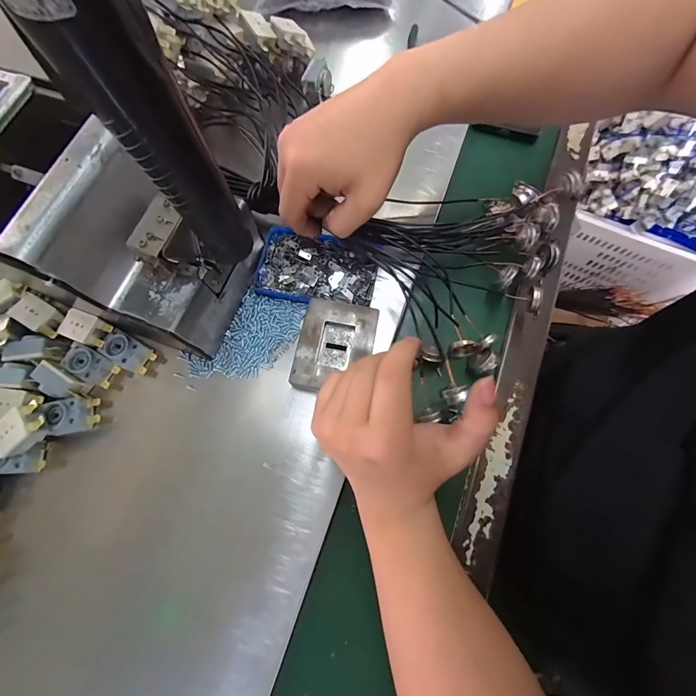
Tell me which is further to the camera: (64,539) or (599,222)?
(599,222)

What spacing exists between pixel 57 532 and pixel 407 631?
1.108 ft

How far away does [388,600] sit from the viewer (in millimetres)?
245

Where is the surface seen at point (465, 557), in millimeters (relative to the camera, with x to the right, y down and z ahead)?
(98, 174, 285)

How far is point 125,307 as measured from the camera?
0.830 ft

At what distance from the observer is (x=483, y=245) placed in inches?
12.64

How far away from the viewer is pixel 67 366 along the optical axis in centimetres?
30.6

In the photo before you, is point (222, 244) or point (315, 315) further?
point (315, 315)

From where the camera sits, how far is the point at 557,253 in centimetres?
31.2

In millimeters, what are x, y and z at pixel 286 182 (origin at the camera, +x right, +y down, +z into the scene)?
(-45, -121, 251)

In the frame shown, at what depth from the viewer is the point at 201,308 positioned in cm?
27.0

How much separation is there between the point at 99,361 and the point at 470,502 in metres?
0.350

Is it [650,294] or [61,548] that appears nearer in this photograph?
[61,548]

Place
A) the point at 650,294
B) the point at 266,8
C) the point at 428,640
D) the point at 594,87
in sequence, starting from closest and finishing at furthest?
1. the point at 428,640
2. the point at 594,87
3. the point at 266,8
4. the point at 650,294

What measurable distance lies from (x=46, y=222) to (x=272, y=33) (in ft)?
1.085

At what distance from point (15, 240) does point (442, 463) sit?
0.907ft

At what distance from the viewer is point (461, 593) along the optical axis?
24.1 centimetres

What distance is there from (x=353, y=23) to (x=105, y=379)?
1.739 feet

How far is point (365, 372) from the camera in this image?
0.212 meters

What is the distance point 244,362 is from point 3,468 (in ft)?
0.689

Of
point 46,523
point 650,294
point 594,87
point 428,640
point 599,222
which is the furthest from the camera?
point 650,294

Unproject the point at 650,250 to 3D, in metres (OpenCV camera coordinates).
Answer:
(0.790, -0.253, 0.897)

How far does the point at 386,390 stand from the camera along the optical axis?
19.5 centimetres
